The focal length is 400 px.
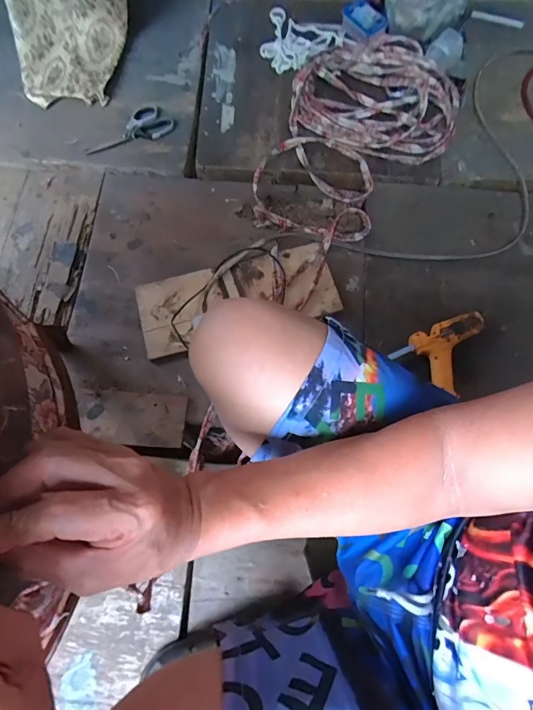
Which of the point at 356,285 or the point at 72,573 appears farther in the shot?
the point at 356,285

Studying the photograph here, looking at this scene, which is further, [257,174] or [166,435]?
[257,174]

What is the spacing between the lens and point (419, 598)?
1.106ft

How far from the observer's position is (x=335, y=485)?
0.300m

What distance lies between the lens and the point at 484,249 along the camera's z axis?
2.838ft

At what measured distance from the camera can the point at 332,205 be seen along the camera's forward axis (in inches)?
36.72

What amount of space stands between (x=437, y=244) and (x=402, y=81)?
40.3 centimetres

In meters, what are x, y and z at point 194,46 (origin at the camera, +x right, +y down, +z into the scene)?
(-0.191, -0.822, 1.057)

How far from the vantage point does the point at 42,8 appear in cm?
95.4

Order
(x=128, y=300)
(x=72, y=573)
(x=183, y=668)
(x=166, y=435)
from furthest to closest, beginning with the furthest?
(x=128, y=300) > (x=166, y=435) > (x=183, y=668) > (x=72, y=573)

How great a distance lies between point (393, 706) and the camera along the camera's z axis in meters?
0.317

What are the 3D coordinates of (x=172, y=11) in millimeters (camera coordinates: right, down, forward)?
(-264, -962, 1113)

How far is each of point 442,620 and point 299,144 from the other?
0.925m

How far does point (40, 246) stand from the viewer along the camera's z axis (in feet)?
2.948

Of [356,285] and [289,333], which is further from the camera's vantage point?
[356,285]

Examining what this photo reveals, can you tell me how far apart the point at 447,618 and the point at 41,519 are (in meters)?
0.313

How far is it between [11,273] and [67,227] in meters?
0.159

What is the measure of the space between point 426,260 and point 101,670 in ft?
3.162

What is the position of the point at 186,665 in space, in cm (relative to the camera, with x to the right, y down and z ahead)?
(-6.9, 27.0, 34.5)

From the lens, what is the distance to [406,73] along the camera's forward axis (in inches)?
36.93

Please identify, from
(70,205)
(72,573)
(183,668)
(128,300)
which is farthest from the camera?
(70,205)

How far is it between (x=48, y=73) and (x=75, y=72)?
2.62 inches

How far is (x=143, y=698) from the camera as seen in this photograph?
31.6 cm
